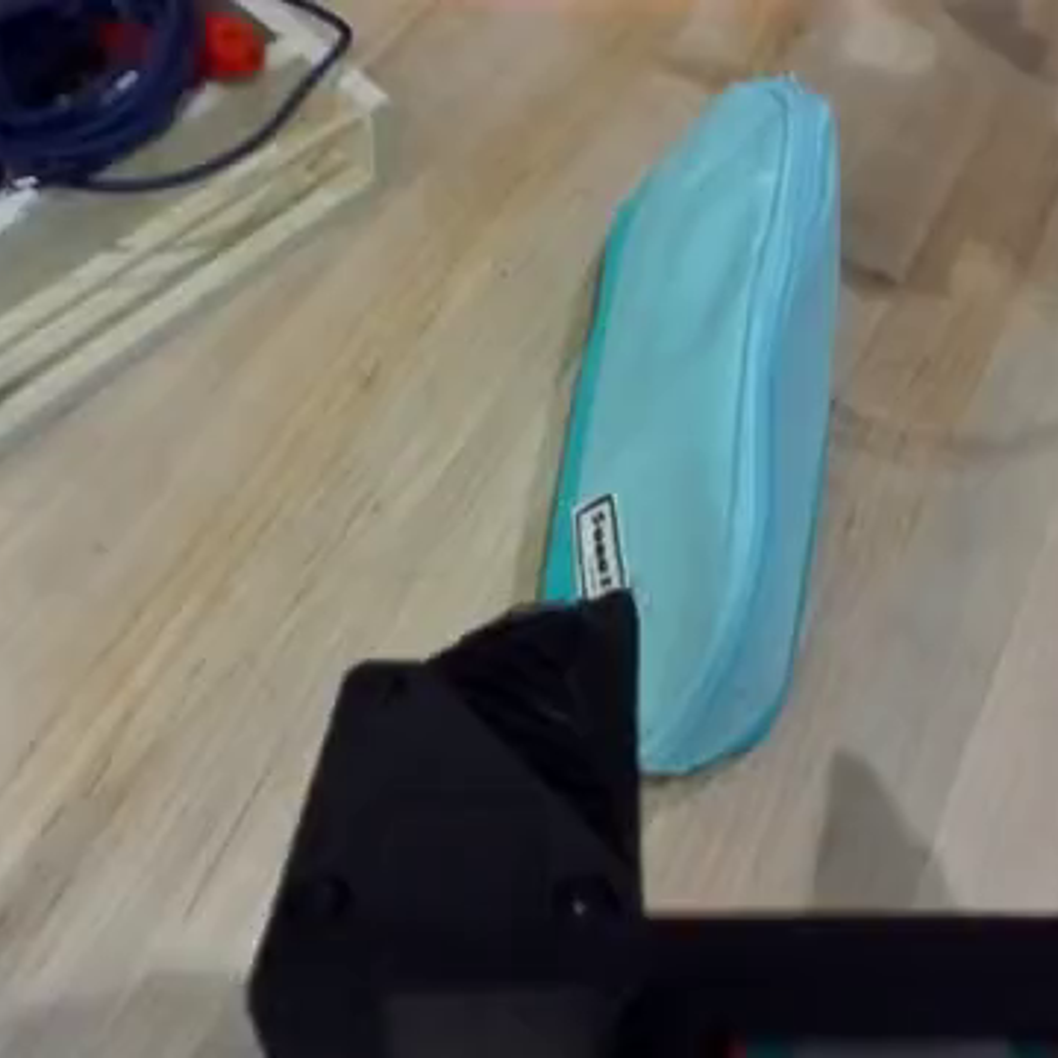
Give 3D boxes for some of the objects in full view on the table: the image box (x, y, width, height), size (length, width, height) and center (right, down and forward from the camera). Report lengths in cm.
light blue pencil case: [544, 79, 297, 694], [21.3, 7.7, 9.9], [5.4, -3.6, 32.6] cm

